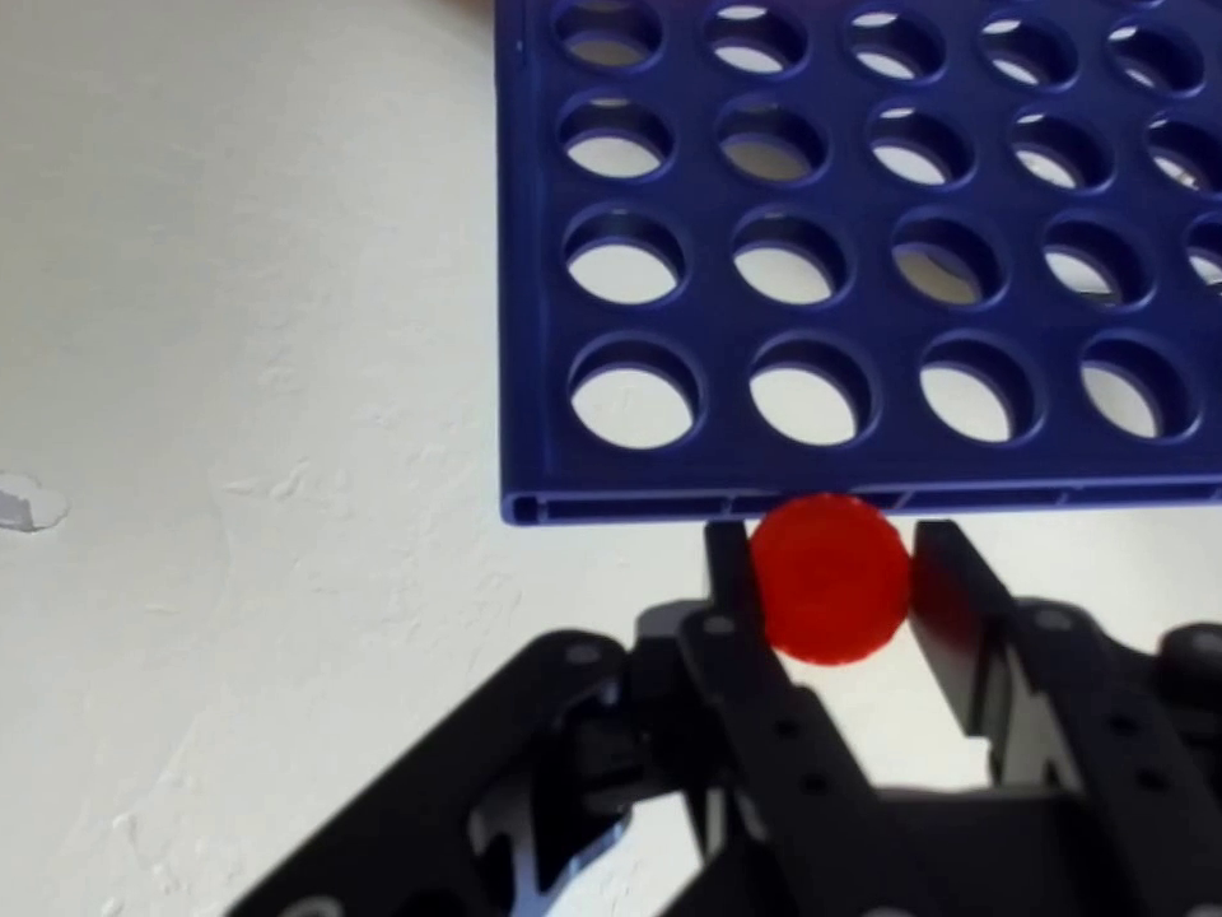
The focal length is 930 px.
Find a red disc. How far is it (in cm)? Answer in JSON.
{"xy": [830, 552], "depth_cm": 16.2}
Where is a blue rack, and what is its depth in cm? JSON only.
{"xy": [1203, 148], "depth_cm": 22.8}
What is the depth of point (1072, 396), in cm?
18.8
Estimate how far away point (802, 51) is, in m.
0.221
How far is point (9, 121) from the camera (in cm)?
23.7
